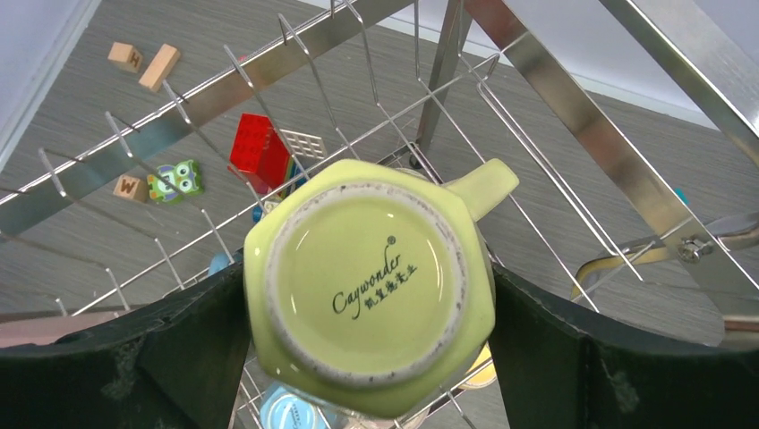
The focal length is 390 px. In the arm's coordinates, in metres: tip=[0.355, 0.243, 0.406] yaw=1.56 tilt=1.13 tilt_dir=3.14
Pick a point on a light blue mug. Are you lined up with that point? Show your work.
Light blue mug: pixel (288, 411)
Going straight down, the gripper lands at: (367, 266)
Offset right in the picture ≈ -0.077 m
Offset up in the picture ≈ -0.102 m
Picture right, in the arm's axes = (cos(yaw), sin(yaw)) = (cos(1.56), sin(1.56)) = (0.011, 1.000)
Picture up, in the arm's axes = (-sin(yaw), cos(yaw)) = (-1.000, 0.011)
Move = offset right × picture right + offset up × picture up = -0.077 × (0.011, 1.000) + (-0.102) × (-1.000, 0.011) = (0.101, -0.078) m
Target = tip + move = (0.355, 0.243) + (0.101, -0.078) = (0.456, 0.165) m
Length of the move = √(0.101² + (-0.078)²) = 0.128 m
Lined up (within 0.02 m)? 0.128 ≥ 0.02, so no
